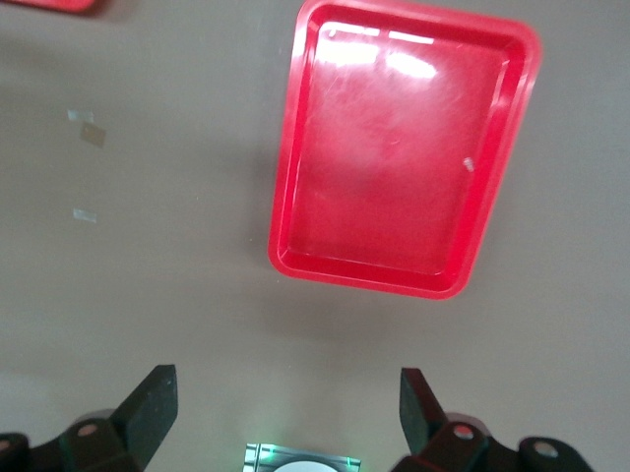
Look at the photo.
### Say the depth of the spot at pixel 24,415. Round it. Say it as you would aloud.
Sixty-four centimetres

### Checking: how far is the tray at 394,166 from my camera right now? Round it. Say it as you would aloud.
Forty-seven centimetres

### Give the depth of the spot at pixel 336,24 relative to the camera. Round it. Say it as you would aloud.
Forty-two centimetres

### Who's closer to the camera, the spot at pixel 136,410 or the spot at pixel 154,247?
The spot at pixel 136,410

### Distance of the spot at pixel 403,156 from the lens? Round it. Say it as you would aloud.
Forty-seven centimetres

